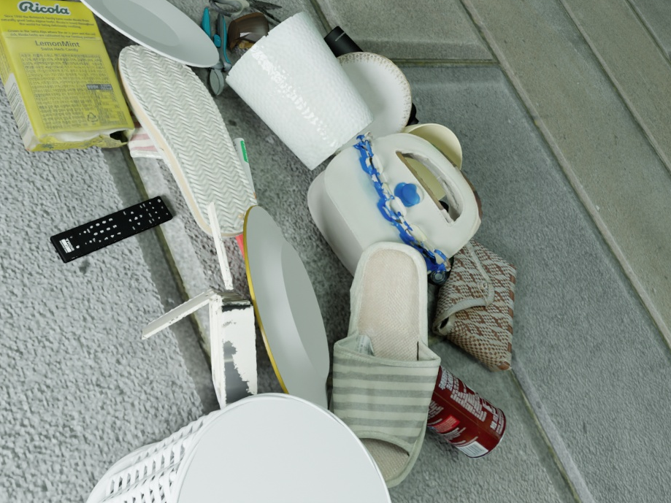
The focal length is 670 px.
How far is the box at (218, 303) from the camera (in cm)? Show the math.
Edges: (209, 203), (221, 407)
Actual size ≈ 18.8 cm
Apparent size = √((221 − 209)² + (407 − 203)²) = 204 px
Distance = focal length × actual size ÷ apparent size = 670 × 18.8 ÷ 204 = 61.7 cm
